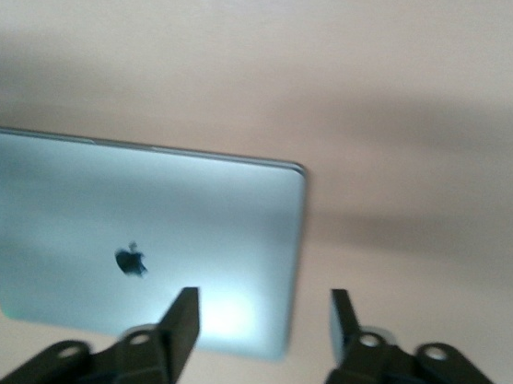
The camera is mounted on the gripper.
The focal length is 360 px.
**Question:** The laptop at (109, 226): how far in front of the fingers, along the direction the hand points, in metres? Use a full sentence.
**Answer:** Along the tool axis, the laptop at (109, 226) sits beyond the tool tip by 0.160 metres.

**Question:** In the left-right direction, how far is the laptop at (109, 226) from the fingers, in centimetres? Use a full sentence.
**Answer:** To line the gripper up with the laptop at (109, 226), it needs to move 15.2 centimetres to the left.

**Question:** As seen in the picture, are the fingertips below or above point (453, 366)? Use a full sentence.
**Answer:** In the picture, the fingertips are above point (453, 366).

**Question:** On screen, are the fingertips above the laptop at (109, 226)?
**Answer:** No.

